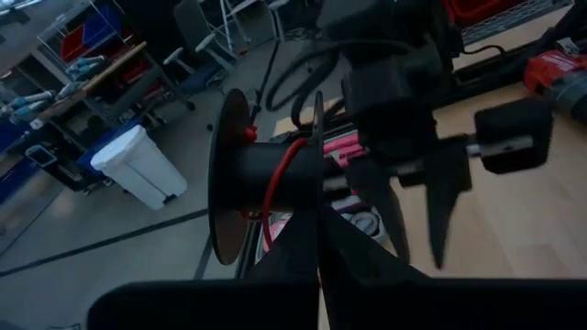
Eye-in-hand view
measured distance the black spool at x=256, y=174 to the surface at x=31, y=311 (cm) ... 326.7
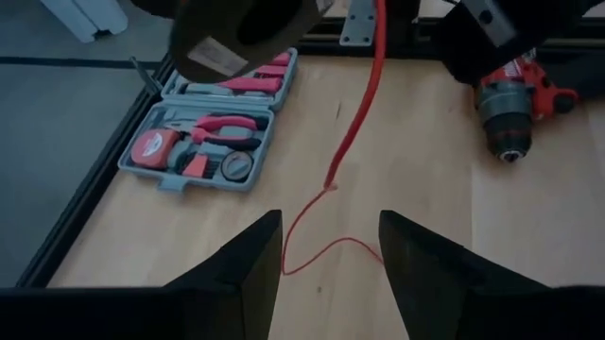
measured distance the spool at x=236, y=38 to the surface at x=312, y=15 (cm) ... 3.1
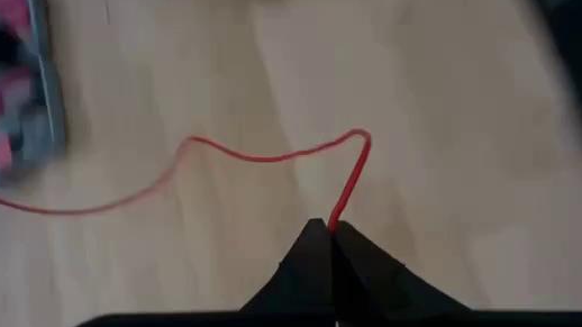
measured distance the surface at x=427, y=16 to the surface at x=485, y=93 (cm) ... 9.4
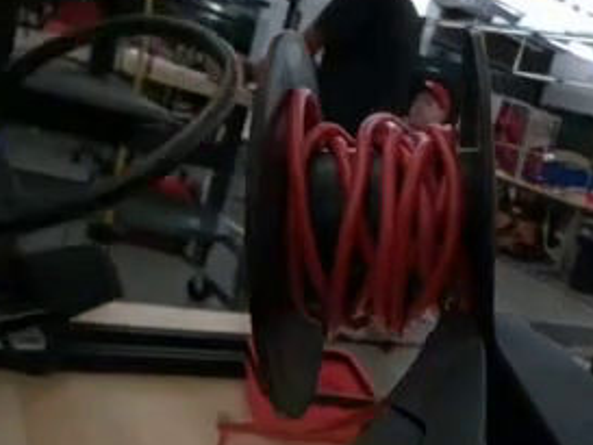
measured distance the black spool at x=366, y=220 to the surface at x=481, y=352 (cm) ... 3.6
